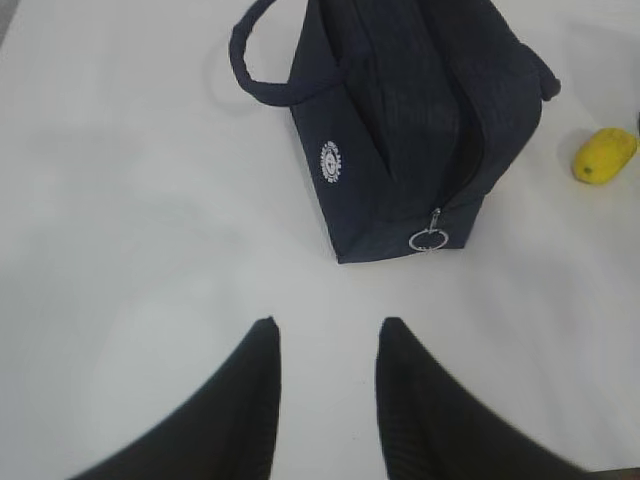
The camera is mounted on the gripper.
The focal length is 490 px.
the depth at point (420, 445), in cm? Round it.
Around 8 cm.
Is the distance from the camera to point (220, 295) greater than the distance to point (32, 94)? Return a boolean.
False
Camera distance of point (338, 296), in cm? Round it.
Around 41 cm.
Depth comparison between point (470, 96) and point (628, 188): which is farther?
Point (628, 188).
